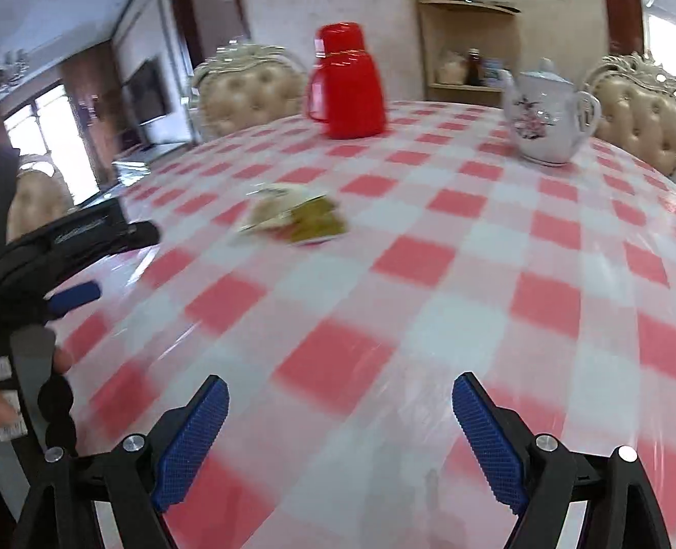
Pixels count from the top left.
Operator: Who's farther from the camera here, the teapot seen at (545, 114) or the spot at (119, 234)?
Robot: teapot seen at (545, 114)
Operator: depth check: the spot at (200, 40) vs the spot at (171, 141), which is farther
Robot: spot at (171, 141)
Operator: Checking: how far is the spot at (200, 40) from the teapot seen at (545, 114) in cm? Leave out the unit.
Robot: 267.4
Operator: Could you estimate how far the spot at (183, 111) is from the camera in cm? Leave out the unit.
Robot: 242.2
Operator: Find which of the spot at (368, 486) and the spot at (347, 311) lies farther from the camera.
Robot: spot at (347, 311)
Operator: Does the gap between the lens and the spot at (429, 478) exceed 30 cm? Return a boolean.
Robot: false
